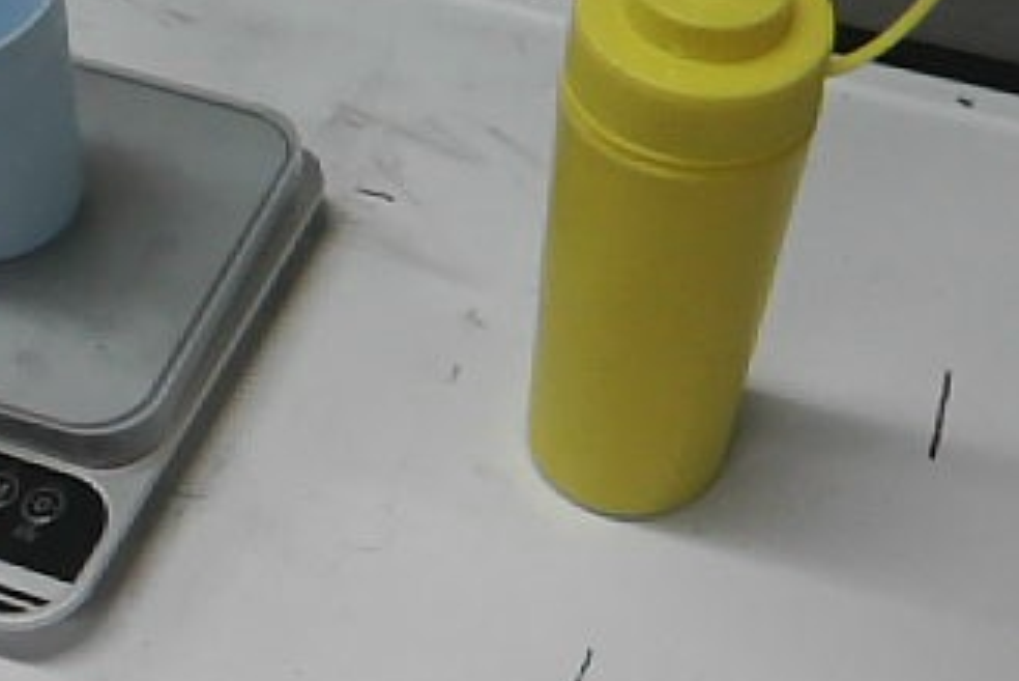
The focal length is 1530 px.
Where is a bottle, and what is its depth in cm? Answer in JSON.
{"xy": [703, 29], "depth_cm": 33.1}
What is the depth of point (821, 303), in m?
0.523
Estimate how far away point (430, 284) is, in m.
0.519
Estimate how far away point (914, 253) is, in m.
0.539
